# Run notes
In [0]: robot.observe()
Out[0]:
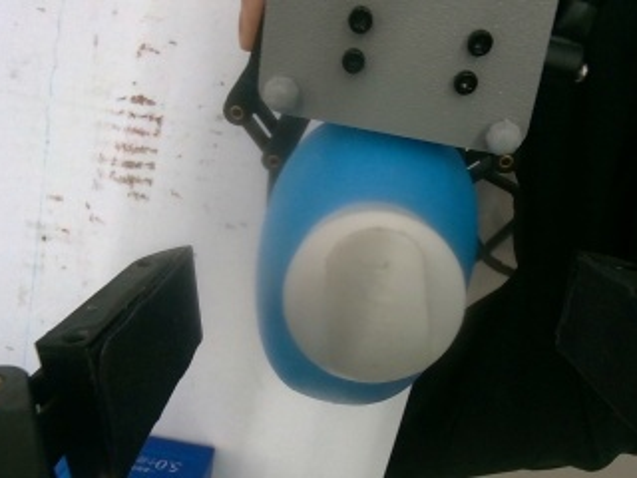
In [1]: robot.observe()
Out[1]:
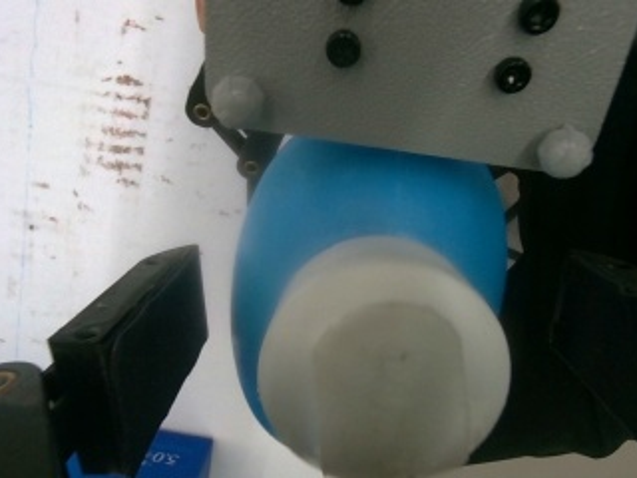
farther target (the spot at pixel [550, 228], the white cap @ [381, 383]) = the spot at pixel [550, 228]
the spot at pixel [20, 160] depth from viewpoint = 301 mm
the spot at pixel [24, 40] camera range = 283 mm
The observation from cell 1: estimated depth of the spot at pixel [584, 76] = 48 mm
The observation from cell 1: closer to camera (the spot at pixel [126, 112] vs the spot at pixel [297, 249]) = the spot at pixel [297, 249]
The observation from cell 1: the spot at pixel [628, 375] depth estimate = 88 mm
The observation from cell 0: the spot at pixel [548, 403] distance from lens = 434 mm
